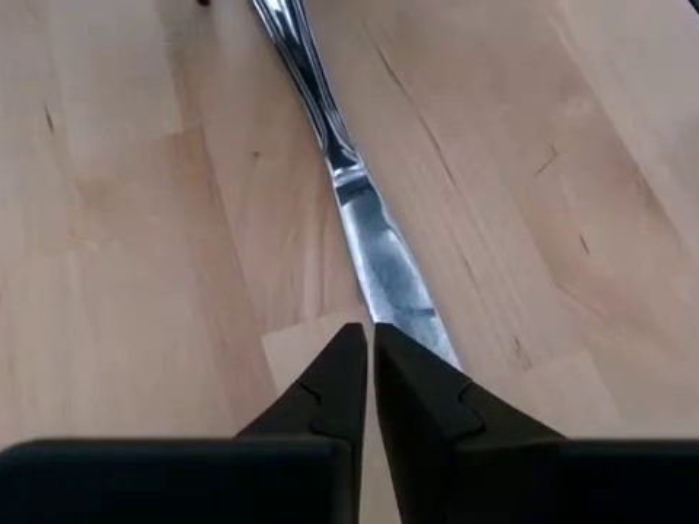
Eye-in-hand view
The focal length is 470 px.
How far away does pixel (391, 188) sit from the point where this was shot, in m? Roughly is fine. About 0.16 m.
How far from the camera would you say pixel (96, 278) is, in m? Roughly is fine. Its depth is about 0.14 m.
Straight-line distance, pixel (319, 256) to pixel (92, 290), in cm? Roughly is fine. I get 7 cm.
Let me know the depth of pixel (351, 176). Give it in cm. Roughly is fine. The camera is 16 cm from pixel (351, 176).
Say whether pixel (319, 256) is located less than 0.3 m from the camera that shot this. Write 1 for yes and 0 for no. 1
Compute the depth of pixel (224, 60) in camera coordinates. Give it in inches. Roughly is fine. 7 in, roughly.
